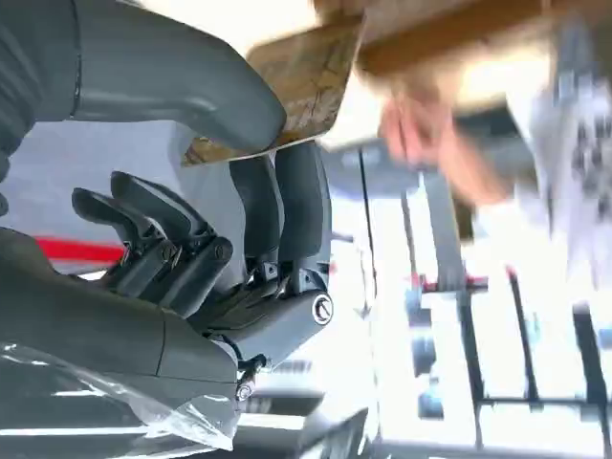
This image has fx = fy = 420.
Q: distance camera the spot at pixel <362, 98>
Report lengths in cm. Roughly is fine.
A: 54
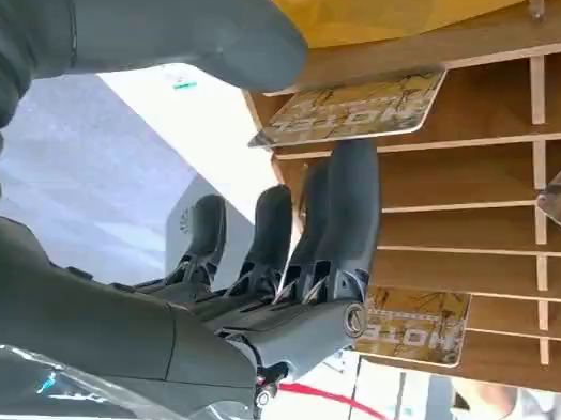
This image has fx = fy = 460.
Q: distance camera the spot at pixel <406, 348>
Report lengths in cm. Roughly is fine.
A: 19
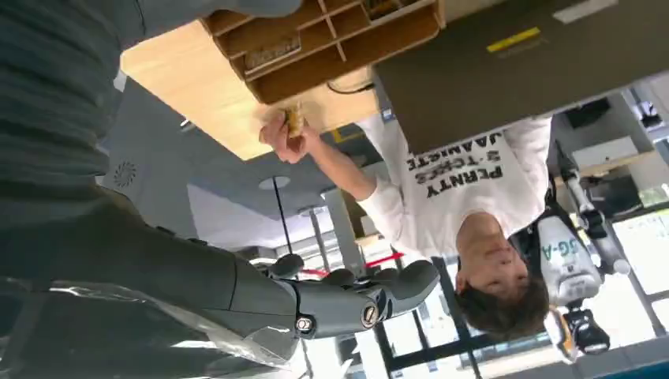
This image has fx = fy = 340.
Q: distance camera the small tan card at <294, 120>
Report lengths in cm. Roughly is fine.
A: 62
